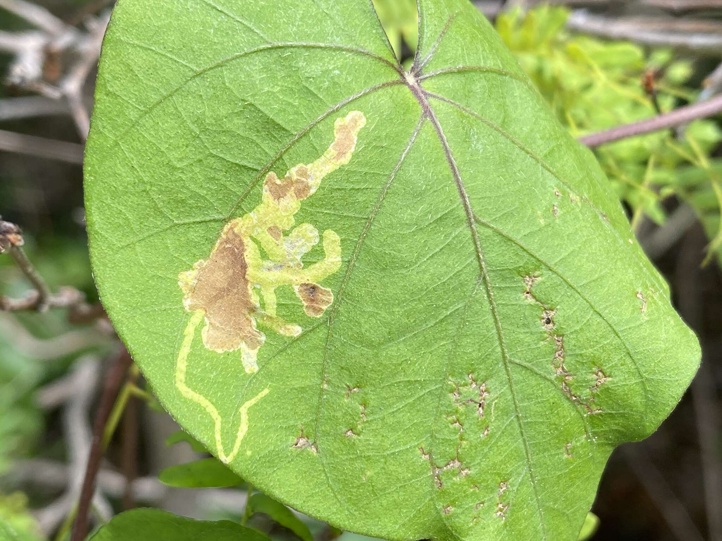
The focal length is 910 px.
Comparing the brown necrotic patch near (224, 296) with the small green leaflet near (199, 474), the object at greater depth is the small green leaflet.
